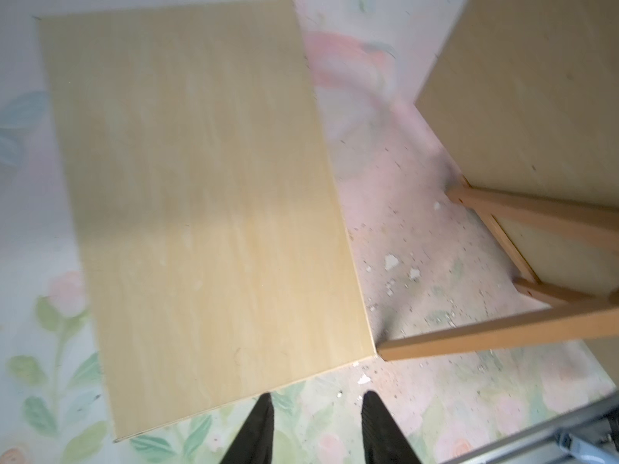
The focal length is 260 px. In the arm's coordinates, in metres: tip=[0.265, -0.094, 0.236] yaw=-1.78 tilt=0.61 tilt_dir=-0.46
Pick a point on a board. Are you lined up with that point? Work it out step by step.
Board: pixel (227, 306)
Spot straight below the gripper: (286, 317)
Offset right in the image: about -0.068 m
Offset up in the image: about 0.012 m
Image right, in the arm's axes = (cos(yaw), sin(yaw)) = (cos(-1.78), sin(-1.78)) = (-0.208, -0.978)
Image up, in the arm's axes = (-sin(yaw), cos(yaw)) = (0.978, -0.208)
Move = offset right * image right + offset up * image up = -0.068 * (-0.208, -0.978) + 0.012 * (0.978, -0.208) = (0.026, 0.064) m
Target = tip + move = (0.265, -0.094) + (0.026, 0.064) = (0.291, -0.030) m
Length of the move = sqrt(0.026^2 + 0.064^2) = 0.069 m
Lined up (within 0.02 m)? 0.069 >= 0.02, so no
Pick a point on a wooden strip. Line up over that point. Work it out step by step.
Wooden strip: pixel (554, 329)
Spot straight below the gripper: (286, 317)
Offset right in the image: about 0.177 m
Offset up in the image: about 0.007 m (measured parallel to the ground, though from here the point appears below the landing spot)
Image right, in the arm's axes = (cos(yaw), sin(yaw)) = (cos(-1.78), sin(-1.78)) = (-0.208, -0.978)
Image up, in the arm's axes = (-sin(yaw), cos(yaw)) = (0.978, -0.208)
Move = offset right * image right + offset up * image up = 0.177 * (-0.208, -0.978) + 0.007 * (0.978, -0.208) = (-0.030, -0.175) m
Target = tip + move = (0.265, -0.094) + (-0.030, -0.175) = (0.235, -0.269) m
Length of the move = sqrt((-0.030)^2 + (-0.175)^2) = 0.178 m
Lined up to begin with (within 0.02 m)? 0.178 >= 0.02, so no
